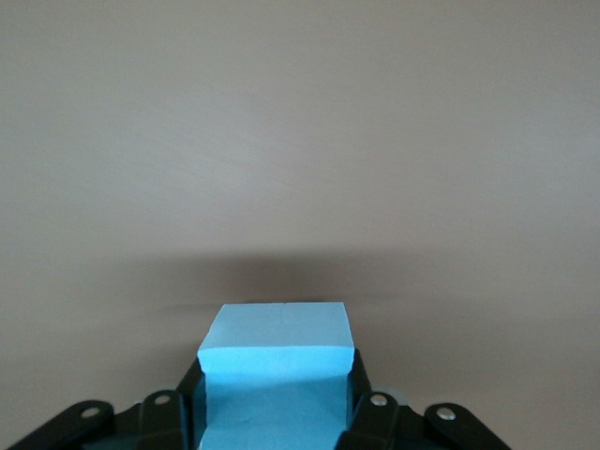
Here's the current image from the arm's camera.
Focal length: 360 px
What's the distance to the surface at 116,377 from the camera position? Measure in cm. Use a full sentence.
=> The surface at 116,377 appears at a camera distance of 21.1 cm.
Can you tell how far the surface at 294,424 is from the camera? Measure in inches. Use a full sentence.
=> Along the camera's viewing axis, the surface at 294,424 is 5.4 in out.
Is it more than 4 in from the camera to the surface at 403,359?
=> yes
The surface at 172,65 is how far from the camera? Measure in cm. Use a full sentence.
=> The camera sees the surface at 172,65 at a depth of 20.3 cm.
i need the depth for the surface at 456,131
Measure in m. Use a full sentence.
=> The range from the camera to the surface at 456,131 is 0.228 m.
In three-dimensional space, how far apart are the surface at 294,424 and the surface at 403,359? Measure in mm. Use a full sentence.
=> In the real scene, the surface at 294,424 and the surface at 403,359 are separated by 120 mm, point to point.
